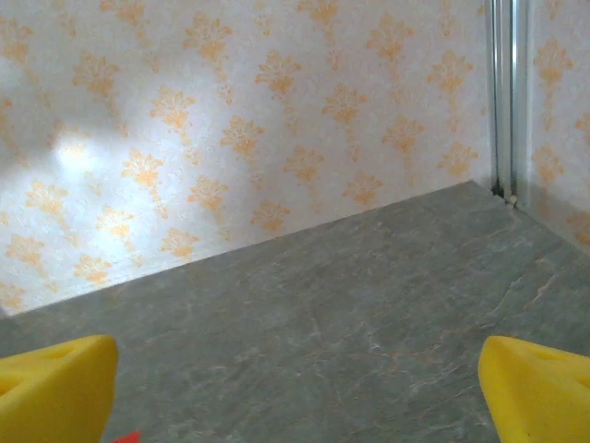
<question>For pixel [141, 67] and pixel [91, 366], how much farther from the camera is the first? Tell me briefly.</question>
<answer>Pixel [141, 67] sits deeper in the scene than pixel [91, 366], by 13.9 in.</answer>
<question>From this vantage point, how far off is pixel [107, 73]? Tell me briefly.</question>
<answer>In camera coordinates, pixel [107, 73] has a depth of 17.1 in.</answer>
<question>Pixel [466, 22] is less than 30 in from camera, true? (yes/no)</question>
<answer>yes</answer>
